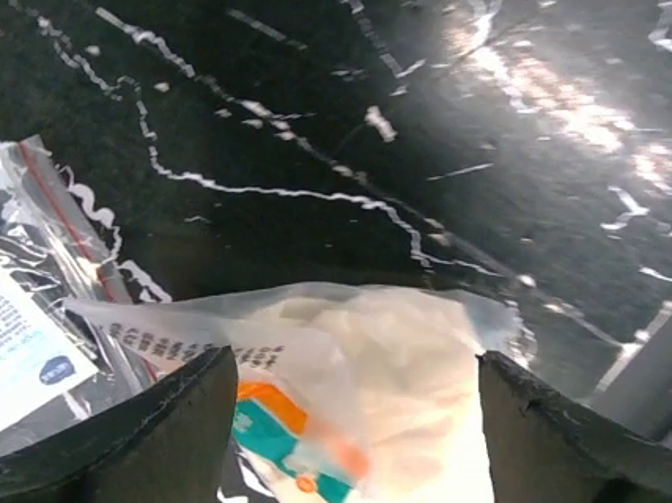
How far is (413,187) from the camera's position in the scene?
0.151m

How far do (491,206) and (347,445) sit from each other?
0.072 meters

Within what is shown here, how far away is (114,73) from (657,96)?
127mm

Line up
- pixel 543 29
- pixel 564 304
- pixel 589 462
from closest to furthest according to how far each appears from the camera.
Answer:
pixel 589 462
pixel 543 29
pixel 564 304

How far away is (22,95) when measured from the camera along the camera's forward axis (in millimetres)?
150

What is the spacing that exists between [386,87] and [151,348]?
84 mm

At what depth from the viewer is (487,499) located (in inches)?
6.85

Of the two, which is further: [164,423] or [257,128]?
[257,128]

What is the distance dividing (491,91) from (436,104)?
13 millimetres

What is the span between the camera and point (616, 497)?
0.220 ft

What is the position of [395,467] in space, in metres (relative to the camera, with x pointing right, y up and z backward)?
(0.016, -0.059, -0.164)

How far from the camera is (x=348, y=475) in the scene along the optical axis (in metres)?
0.158

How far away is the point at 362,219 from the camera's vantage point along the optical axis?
154 mm

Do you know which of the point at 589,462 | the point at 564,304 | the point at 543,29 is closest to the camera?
the point at 589,462

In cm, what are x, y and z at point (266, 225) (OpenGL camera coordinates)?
(-1.7, 0.6, -15.7)

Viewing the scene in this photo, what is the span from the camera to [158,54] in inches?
5.72

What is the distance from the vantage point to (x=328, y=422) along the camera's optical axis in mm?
159

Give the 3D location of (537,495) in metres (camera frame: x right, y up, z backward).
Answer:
(0.033, -0.040, -0.096)

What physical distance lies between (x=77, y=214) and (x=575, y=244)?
0.414 ft

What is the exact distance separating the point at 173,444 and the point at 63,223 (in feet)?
0.270

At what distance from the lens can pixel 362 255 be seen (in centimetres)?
15.7

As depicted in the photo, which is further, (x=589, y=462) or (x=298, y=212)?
(x=298, y=212)

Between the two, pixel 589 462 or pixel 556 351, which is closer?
pixel 589 462
